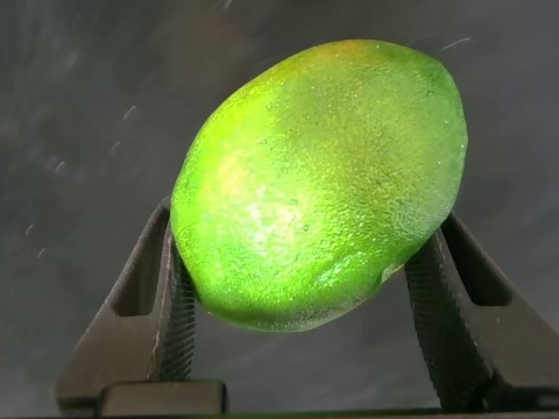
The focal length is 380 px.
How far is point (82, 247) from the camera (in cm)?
17.9
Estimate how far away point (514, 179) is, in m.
0.199
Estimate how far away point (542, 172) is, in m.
0.201
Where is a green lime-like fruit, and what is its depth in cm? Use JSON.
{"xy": [318, 185], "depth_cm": 7.2}
